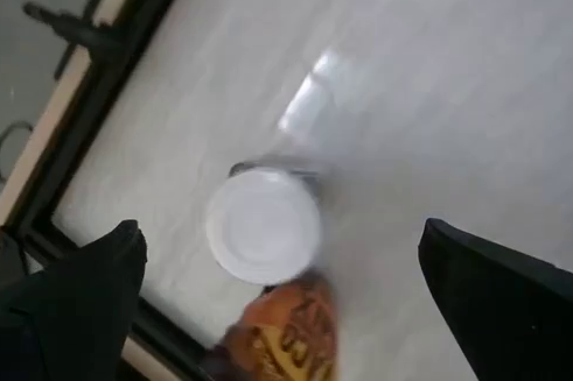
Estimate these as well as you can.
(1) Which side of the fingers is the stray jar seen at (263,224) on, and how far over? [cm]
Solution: left by 0.4
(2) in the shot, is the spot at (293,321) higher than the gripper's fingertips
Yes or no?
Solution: no
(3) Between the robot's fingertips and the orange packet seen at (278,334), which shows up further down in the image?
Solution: the orange packet seen at (278,334)
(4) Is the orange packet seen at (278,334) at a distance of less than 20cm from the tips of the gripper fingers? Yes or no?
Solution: yes
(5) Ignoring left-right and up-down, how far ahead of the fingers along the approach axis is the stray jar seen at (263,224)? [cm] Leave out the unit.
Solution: 3.5
